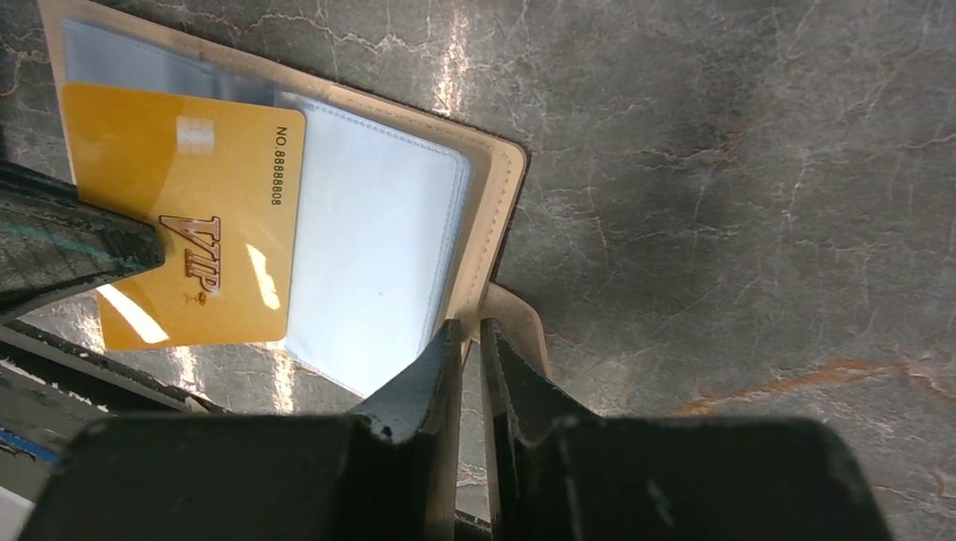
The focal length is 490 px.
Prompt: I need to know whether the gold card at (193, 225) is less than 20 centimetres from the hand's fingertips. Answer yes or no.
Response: yes

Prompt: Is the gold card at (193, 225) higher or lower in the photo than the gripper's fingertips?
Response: higher

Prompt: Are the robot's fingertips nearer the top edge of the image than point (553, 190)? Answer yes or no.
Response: no

